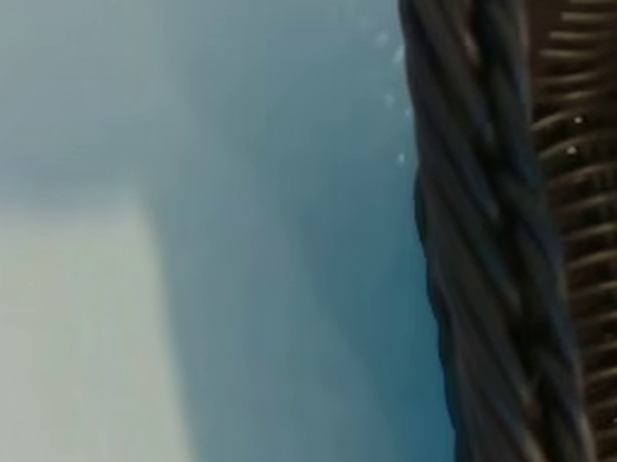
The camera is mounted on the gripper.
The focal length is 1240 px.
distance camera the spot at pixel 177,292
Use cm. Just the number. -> 13
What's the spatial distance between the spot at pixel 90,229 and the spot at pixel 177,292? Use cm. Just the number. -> 1
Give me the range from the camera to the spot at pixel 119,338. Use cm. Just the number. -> 13
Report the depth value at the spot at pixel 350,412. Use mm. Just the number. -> 131
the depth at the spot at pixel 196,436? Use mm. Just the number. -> 127
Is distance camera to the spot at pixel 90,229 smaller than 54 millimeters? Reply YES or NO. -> NO
